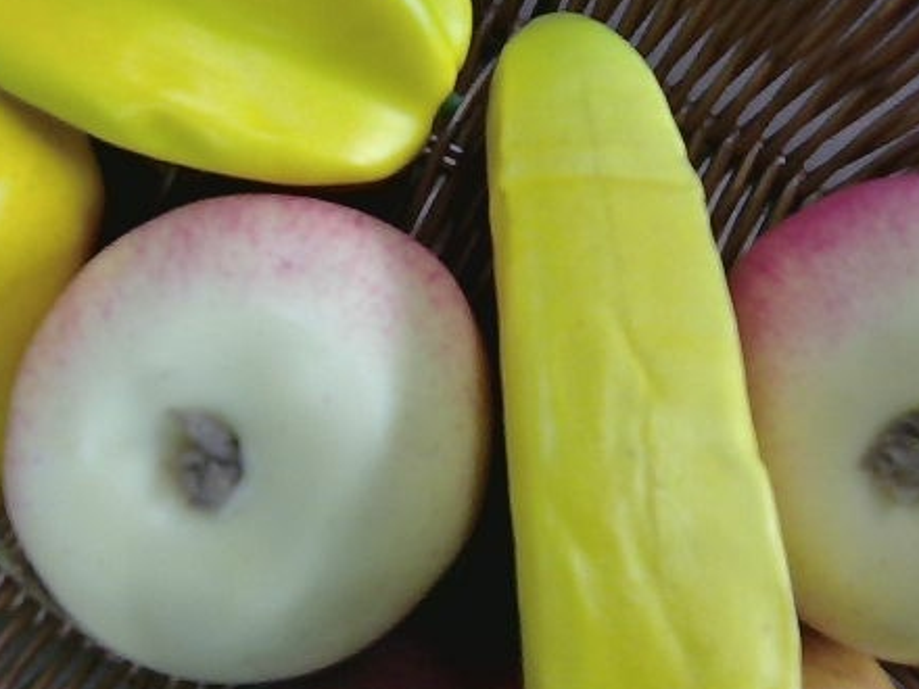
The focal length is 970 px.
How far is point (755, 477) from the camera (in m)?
0.13
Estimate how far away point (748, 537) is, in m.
0.12
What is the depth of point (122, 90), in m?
0.15
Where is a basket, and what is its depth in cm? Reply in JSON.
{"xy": [821, 49], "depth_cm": 18.7}
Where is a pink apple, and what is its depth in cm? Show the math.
Location: (251, 424)
Edge pixels: (246, 195), (246, 681)
Size in the image = 681 − 195 = 486 px
Real size ≈ 7.3 cm
Depth = focal length × real size ÷ size in the image = 970 × 7.3 ÷ 486 = 14.6 cm
